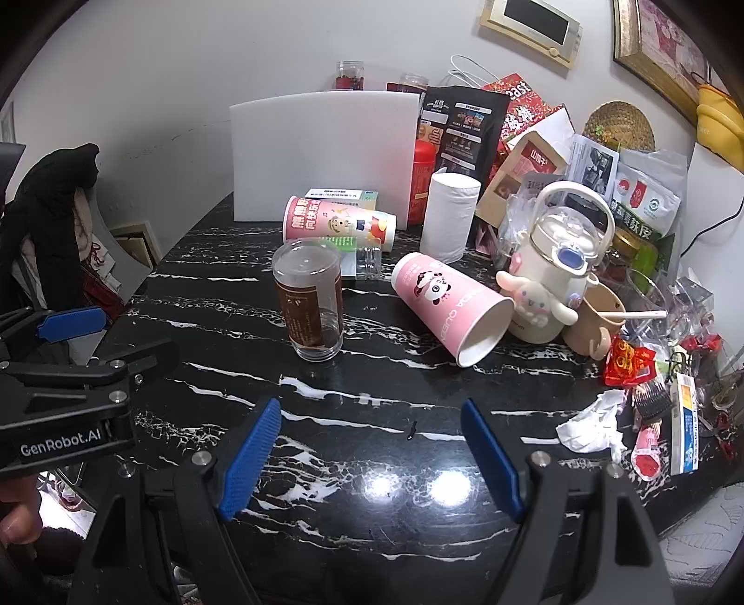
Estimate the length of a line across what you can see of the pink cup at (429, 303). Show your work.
Physical span ≈ 14.7 cm
Endpoints: (391, 283), (499, 340)
Span in the image = sqrt((499 - 391)^2 + (340 - 283)^2) = 122 px
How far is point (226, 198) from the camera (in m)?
0.621
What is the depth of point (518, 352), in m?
0.324
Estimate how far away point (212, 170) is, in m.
0.648
